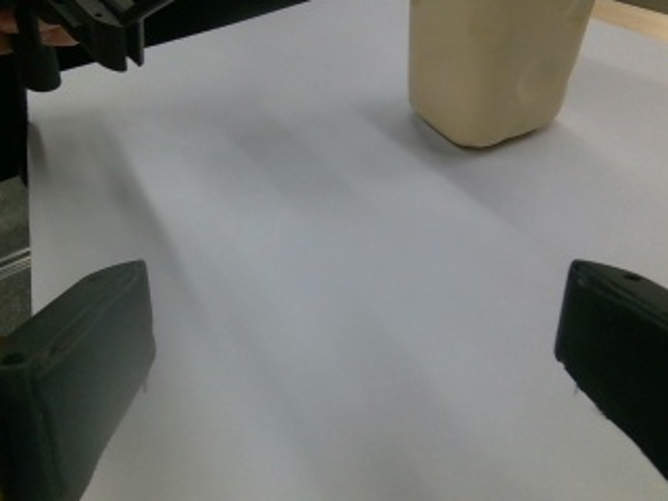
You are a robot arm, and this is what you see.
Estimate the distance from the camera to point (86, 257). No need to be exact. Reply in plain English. Point (86, 257) lies at roughly 27 cm from the camera.
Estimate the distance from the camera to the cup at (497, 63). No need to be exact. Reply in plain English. The cup at (497, 63) lies at roughly 25 cm from the camera.
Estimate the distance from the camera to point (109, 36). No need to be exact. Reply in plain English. Point (109, 36) lies at roughly 19 cm from the camera.
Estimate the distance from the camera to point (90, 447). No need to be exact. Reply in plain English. Point (90, 447) lies at roughly 7 cm from the camera.
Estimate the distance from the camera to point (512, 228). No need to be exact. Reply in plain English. Point (512, 228) lies at roughly 25 cm from the camera.
